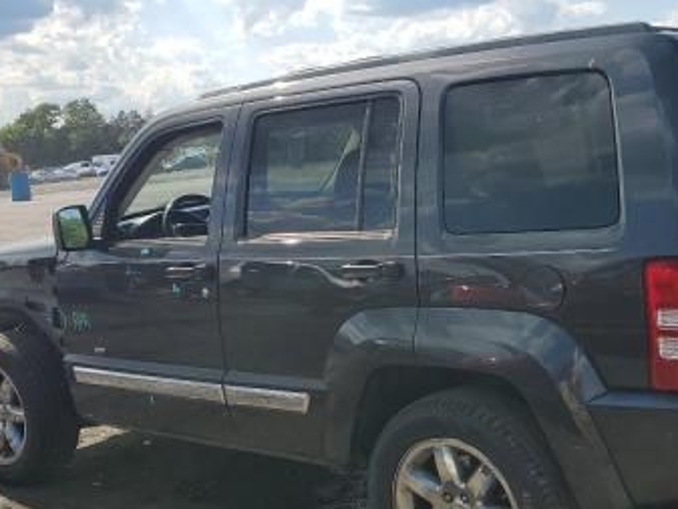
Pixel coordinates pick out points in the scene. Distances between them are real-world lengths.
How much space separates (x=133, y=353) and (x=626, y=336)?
2458 mm

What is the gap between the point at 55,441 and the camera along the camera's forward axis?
4998 mm

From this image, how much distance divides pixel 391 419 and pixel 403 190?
84cm

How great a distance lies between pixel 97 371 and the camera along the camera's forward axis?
4.67 metres

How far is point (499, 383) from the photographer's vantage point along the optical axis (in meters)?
3.16

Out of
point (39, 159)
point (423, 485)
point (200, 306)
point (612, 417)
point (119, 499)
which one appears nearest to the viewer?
point (612, 417)

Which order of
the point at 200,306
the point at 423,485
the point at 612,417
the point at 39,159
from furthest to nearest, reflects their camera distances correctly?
1. the point at 39,159
2. the point at 200,306
3. the point at 423,485
4. the point at 612,417

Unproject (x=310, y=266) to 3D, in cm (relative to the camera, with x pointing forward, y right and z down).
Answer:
(363, -10, 5)

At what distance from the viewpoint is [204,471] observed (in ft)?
17.0

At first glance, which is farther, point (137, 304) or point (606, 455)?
point (137, 304)

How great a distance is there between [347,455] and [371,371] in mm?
429

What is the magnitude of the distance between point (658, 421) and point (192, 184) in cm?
239

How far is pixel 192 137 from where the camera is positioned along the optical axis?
4329 mm

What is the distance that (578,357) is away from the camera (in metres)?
2.89

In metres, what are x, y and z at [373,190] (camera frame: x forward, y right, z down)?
(3.52, 0.13, -0.23)

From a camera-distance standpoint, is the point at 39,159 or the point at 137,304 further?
the point at 39,159

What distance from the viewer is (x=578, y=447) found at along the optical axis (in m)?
2.91

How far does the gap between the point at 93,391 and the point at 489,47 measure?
102 inches

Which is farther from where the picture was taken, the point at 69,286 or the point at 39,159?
the point at 39,159

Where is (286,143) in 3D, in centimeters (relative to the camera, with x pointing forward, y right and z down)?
(391, -20, -44)

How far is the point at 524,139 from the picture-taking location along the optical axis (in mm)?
3118

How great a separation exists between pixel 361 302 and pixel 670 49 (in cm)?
136

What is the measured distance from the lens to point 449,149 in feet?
10.8
